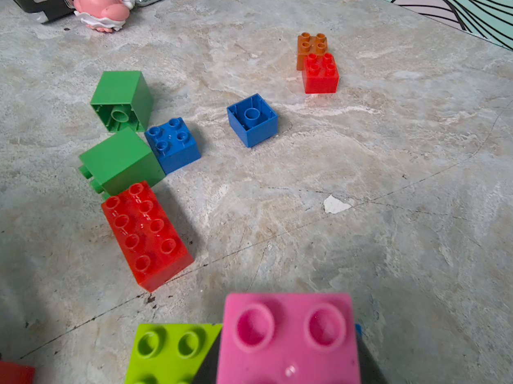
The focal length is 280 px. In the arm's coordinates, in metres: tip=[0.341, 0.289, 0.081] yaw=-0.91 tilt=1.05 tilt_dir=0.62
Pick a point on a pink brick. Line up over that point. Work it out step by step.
Pink brick: at (290, 360)
Spot straight below the gripper: (283, 335)
Error right in the image ≈ -0.001 m
Error up in the image ≈ -0.008 m
Image right, in the arm's axes = (cos(yaw), sin(yaw)) = (cos(-0.91), sin(-0.91)) = (0.614, -0.790)
Image up, in the arm's axes = (-sin(yaw), cos(yaw)) = (0.790, 0.614)
Move = error right * image right + error up * image up = -0.001 * (0.614, -0.790) + (-0.008) * (0.790, 0.614) = (-0.007, -0.004) m
Target = tip + move = (0.341, 0.289) + (-0.007, -0.004) = (0.334, 0.285) m
Length of the move = sqrt((-0.007)^2 + (-0.004)^2) = 0.008 m
Lined up already (within 0.02 m)? 0.008 < 0.02, so yes
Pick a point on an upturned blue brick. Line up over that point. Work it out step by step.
Upturned blue brick: at (252, 119)
Spot straight below the gripper: (283, 335)
Error right in the image ≈ -0.022 m
Error up in the image ≈ 0.159 m
Image right, in the arm's axes = (cos(yaw), sin(yaw)) = (cos(-0.91), sin(-0.91)) = (0.614, -0.790)
Image up, in the arm's axes = (-sin(yaw), cos(yaw)) = (0.790, 0.614)
Move = error right * image right + error up * image up = -0.022 * (0.614, -0.790) + 0.159 * (0.790, 0.614) = (0.112, 0.115) m
Target = tip + move = (0.341, 0.289) + (0.112, 0.115) = (0.453, 0.404) m
Length of the move = sqrt(0.112^2 + 0.115^2) = 0.161 m
Lined up already (within 0.02 m)? 0.161 >= 0.02, so no
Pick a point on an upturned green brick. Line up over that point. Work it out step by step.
Upturned green brick: at (122, 100)
Spot straight below the gripper: (283, 335)
Error right in the image ≈ -0.131 m
Error up in the image ≈ 0.165 m
Image right, in the arm's axes = (cos(yaw), sin(yaw)) = (cos(-0.91), sin(-0.91)) = (0.614, -0.790)
Image up, in the arm's axes = (-sin(yaw), cos(yaw)) = (0.790, 0.614)
Move = error right * image right + error up * image up = -0.131 * (0.614, -0.790) + 0.165 * (0.790, 0.614) = (0.050, 0.205) m
Target = tip + move = (0.341, 0.289) + (0.050, 0.205) = (0.391, 0.494) m
Length of the move = sqrt(0.050^2 + 0.205^2) = 0.211 m
Lined up already (within 0.02 m)? 0.211 >= 0.02, so no
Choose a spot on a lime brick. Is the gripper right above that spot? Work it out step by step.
Lime brick: at (162, 368)
Spot straight below the gripper: (283, 335)
Error right in the image ≈ -0.047 m
Error up in the image ≈ -0.009 m
Image right, in the arm's axes = (cos(yaw), sin(yaw)) = (cos(-0.91), sin(-0.91)) = (0.614, -0.790)
Image up, in the arm's axes = (-sin(yaw), cos(yaw)) = (0.790, 0.614)
Move = error right * image right + error up * image up = -0.047 * (0.614, -0.790) + (-0.009) * (0.790, 0.614) = (-0.036, 0.032) m
Target = tip + move = (0.341, 0.289) + (-0.036, 0.032) = (0.305, 0.321) m
Length of the move = sqrt((-0.036)^2 + 0.032^2) = 0.048 m
Lined up (within 0.02 m)? 0.048 >= 0.02, so no
